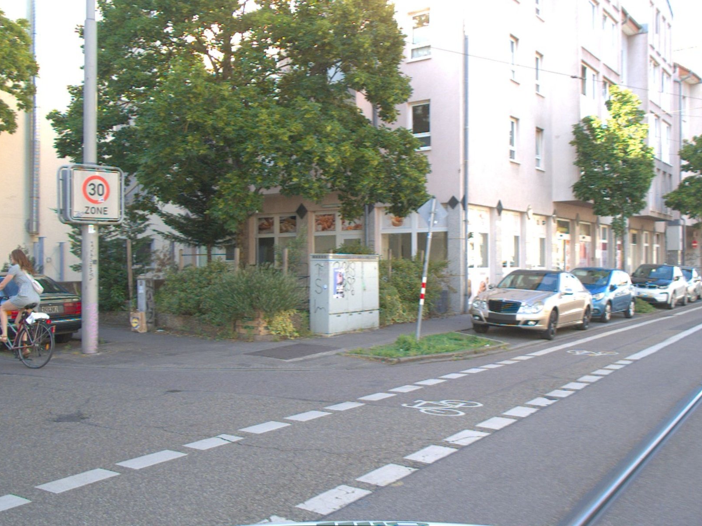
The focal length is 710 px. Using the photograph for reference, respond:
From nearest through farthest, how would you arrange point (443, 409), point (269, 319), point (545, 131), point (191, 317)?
1. point (443, 409)
2. point (269, 319)
3. point (191, 317)
4. point (545, 131)

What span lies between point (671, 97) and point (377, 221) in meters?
26.4

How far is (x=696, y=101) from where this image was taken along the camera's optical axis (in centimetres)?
4678

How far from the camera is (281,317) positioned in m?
14.1

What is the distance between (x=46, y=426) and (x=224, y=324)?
7.70 m

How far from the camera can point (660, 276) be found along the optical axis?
1079 inches

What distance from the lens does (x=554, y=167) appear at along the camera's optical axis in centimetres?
2765

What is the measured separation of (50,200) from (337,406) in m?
24.4

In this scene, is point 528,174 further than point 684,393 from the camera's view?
Yes

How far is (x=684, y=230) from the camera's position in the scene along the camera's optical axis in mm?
49967

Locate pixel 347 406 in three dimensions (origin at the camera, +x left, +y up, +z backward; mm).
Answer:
(43, -1475, -7622)

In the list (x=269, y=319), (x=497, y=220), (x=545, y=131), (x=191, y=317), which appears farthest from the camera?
(x=545, y=131)

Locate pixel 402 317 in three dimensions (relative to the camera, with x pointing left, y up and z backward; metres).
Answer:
(-1.30, -1.31, -17.86)

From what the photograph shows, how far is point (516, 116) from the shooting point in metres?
24.7

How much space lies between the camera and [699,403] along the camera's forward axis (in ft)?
26.5

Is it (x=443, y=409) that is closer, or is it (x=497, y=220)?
(x=443, y=409)

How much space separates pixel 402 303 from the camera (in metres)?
18.0

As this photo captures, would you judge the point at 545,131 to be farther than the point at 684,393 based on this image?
Yes

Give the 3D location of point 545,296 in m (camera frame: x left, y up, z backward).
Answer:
(-4.25, -0.69, -15.64)

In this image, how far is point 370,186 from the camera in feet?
50.7

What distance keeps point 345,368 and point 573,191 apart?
18.4 metres

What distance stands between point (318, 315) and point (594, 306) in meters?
9.09

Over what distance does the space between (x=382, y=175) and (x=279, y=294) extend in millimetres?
3926
